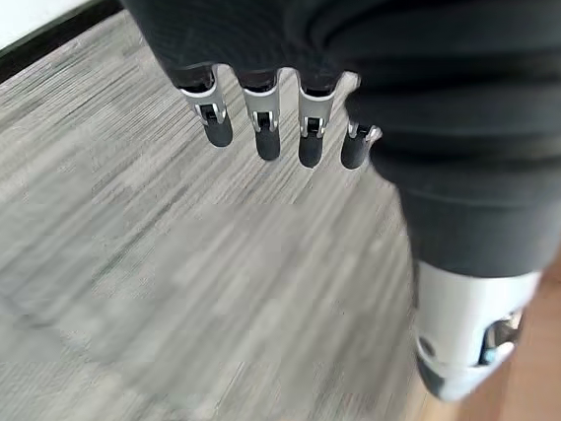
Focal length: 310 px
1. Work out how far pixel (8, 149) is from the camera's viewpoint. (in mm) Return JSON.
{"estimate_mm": 514}
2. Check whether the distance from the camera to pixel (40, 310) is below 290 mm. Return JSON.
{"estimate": false}
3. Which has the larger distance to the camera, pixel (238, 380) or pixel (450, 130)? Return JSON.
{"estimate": "pixel (238, 380)"}
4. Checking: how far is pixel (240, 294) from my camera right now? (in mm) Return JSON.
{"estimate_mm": 641}
